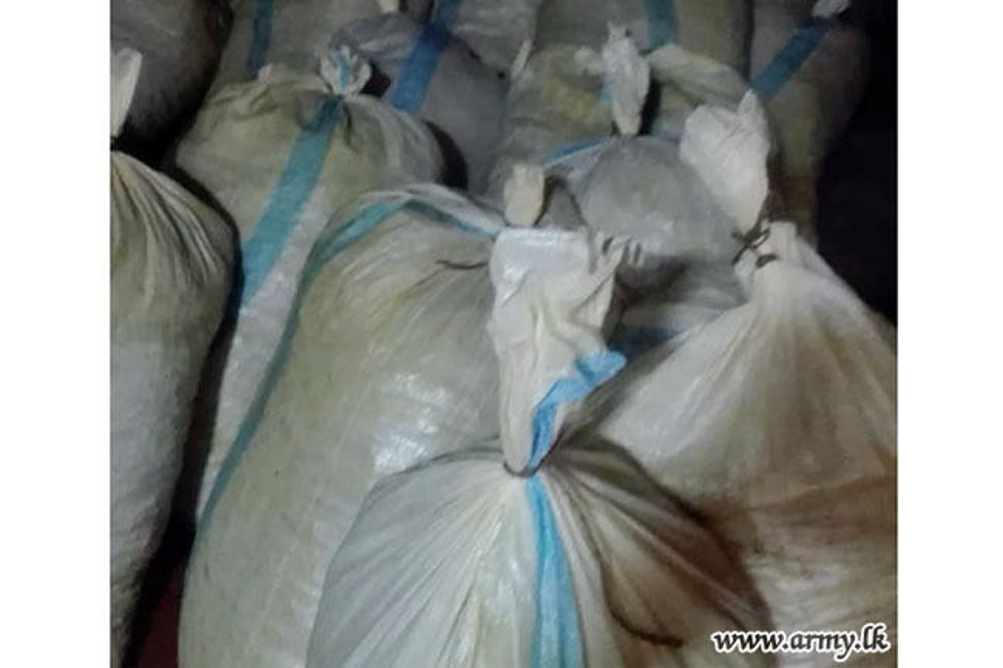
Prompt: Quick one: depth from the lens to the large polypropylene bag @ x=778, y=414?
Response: 101.4 inches

